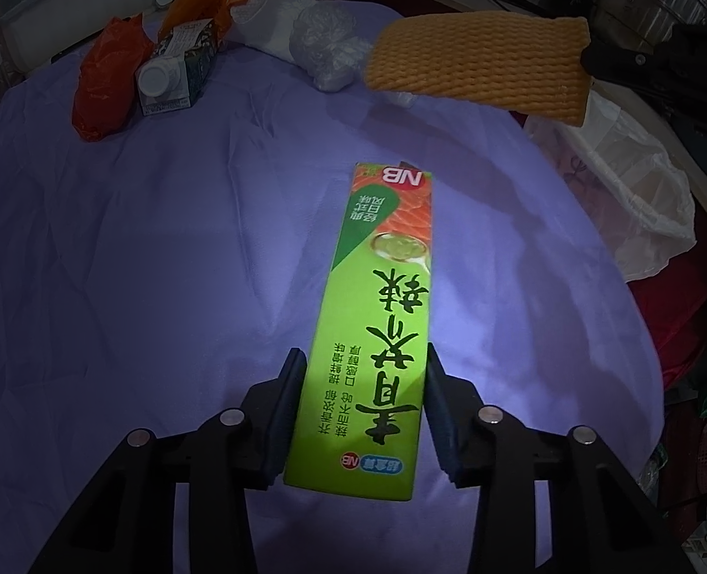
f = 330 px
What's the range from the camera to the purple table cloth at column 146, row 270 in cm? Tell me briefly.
Roughly 14.7 cm from the viewpoint.
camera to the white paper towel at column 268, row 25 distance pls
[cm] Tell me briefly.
24.5 cm, roughly.
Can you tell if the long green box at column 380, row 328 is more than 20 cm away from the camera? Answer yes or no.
no
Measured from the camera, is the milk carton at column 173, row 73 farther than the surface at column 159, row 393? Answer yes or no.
yes
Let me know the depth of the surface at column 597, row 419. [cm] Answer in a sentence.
The depth is 14.7 cm.
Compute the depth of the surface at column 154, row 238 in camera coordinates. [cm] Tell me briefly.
Estimated at 15.5 cm.
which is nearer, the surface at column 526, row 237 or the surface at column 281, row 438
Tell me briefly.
Looks like the surface at column 281, row 438.
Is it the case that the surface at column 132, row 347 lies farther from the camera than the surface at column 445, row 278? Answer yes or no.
no
